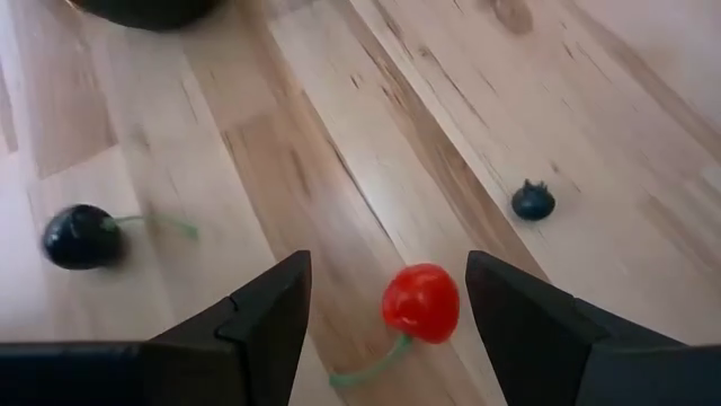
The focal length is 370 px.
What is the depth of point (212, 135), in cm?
16.6
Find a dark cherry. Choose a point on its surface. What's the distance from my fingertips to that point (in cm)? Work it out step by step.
Where the fingertips would meet: pixel (396, 269), depth ~ 11.0 cm
Dark cherry: pixel (79, 238), depth ~ 13.5 cm
Ahead = object depth - fingertip depth = 13.5 - 11.0 = 2.5 cm
Right of the fingertips ~ -11.6 cm
Down from the fingertips ~ -0.7 cm
Straight-line distance = sqrt(ahead**2 + right**2 + down**2) = sqrt(2.5**2 + (-11.6)**2 + (-0.7)**2) = 11.9 cm
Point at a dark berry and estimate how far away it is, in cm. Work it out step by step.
Location: (532, 201)
Opposite edges: (518, 216), (546, 187)
Apparent size = sqrt((546 - 518)**2 + (216 - 187)**2) = 40 px
Actual size ~ 1.5 cm
Distance from the camera = focal length * actual size / apparent size = 370 * 1.5 / 40 = 13.9 cm
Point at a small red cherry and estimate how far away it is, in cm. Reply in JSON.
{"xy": [419, 303], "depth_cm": 11.8}
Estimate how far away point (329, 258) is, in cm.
14.3
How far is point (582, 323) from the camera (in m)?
0.064
